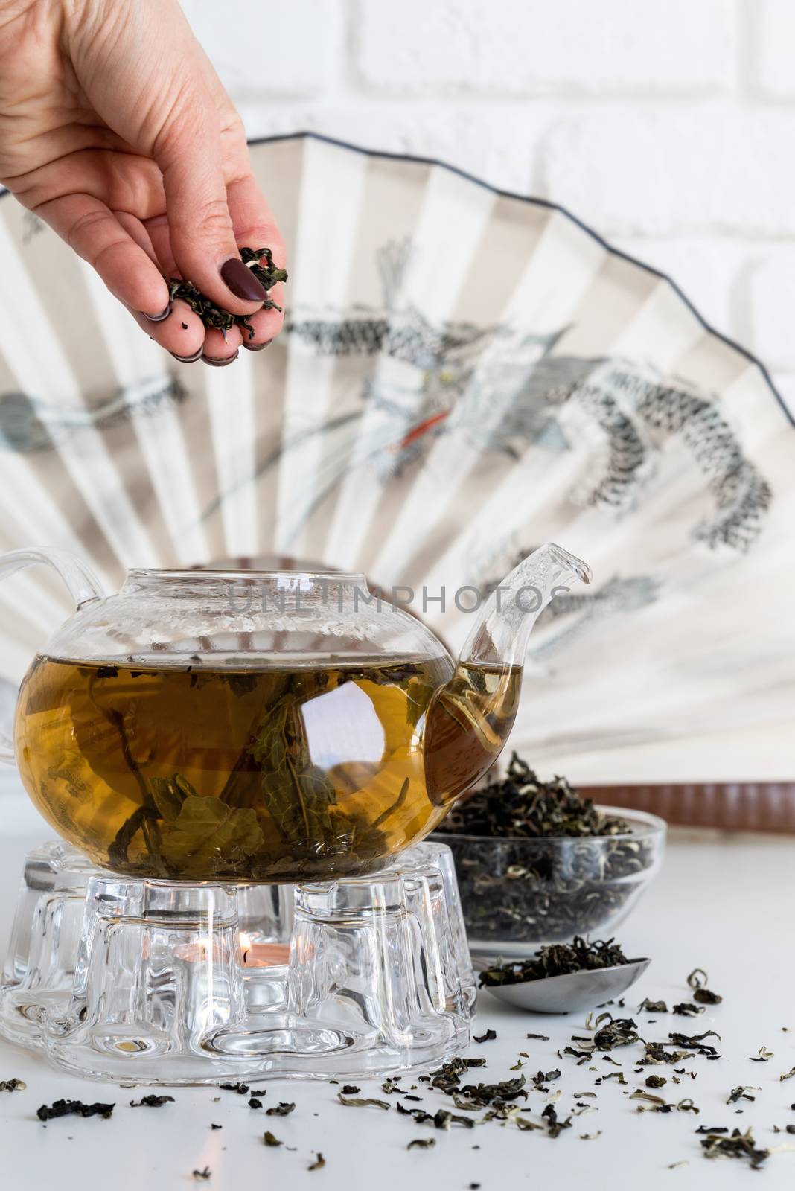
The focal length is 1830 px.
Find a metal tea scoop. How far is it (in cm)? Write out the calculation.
Position in the image: (566, 988)
Opposite edges: (487, 990), (644, 971)
Span in pixels = sqrt((644 - 487)^2 + (990 - 971)^2) = 158 px
Real span: about 4.7 cm
Depth = focal length * real span / span in pixels = 1830 * 4.7 / 158 = 54.4 cm
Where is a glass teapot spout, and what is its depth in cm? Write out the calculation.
Position in the image: (490, 676)
Opposite edges: (433, 799), (552, 545)
Span in pixels = sqrt((552 - 433)^2 + (799 - 545)^2) = 280 px
Real span: about 8.1 cm
Depth = focal length * real span / span in pixels = 1830 * 8.1 / 280 = 52.9 cm
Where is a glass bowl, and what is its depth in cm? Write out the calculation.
Position in the image: (554, 883)
Opposite edges: (463, 907), (661, 857)
Span in pixels = sqrt((661 - 463)^2 + (907 - 857)^2) = 204 px
Real span: about 6.6 cm
Depth = focal length * real span / span in pixels = 1830 * 6.6 / 204 = 59.2 cm
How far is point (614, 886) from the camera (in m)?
0.60
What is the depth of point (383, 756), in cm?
51.0
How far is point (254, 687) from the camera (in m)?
0.50
